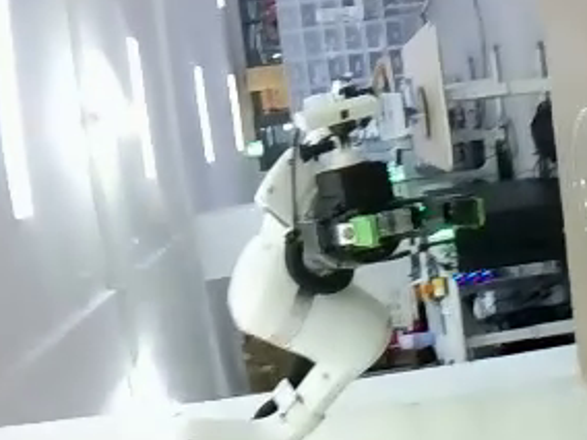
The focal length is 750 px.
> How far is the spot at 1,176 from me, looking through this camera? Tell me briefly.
Close to 2.99 m.
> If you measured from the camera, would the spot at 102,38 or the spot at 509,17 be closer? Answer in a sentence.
The spot at 509,17 is closer.
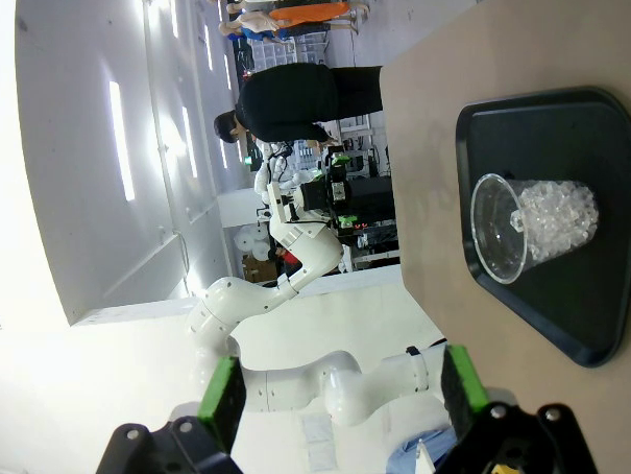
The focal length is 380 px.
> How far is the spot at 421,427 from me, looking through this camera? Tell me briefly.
Close to 2.22 m.
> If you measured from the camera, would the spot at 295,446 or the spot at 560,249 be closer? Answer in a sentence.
The spot at 560,249 is closer.
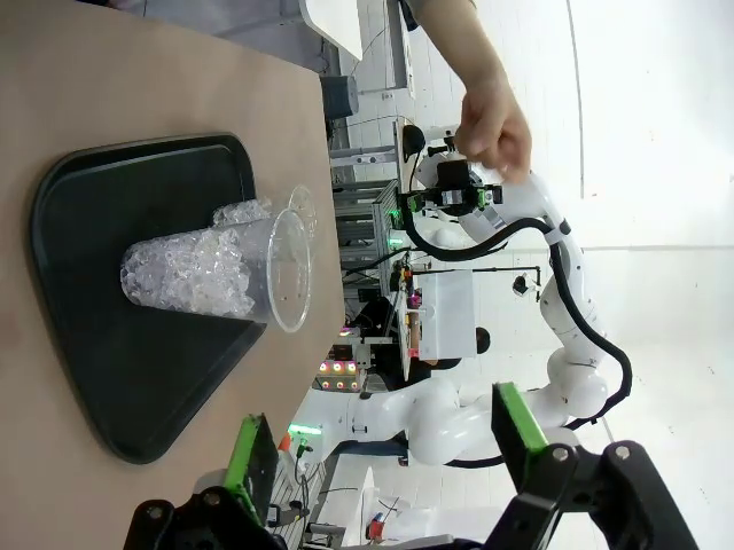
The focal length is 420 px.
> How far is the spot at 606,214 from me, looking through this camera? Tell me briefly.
Close to 3.54 m.
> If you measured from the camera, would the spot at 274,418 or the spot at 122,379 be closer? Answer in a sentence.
The spot at 122,379 is closer.
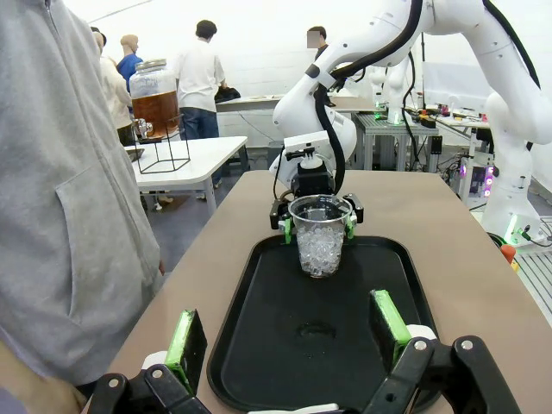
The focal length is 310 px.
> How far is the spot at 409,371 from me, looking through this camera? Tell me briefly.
Close to 0.08 m.
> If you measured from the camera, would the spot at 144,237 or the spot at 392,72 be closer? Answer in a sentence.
The spot at 144,237 is closer.
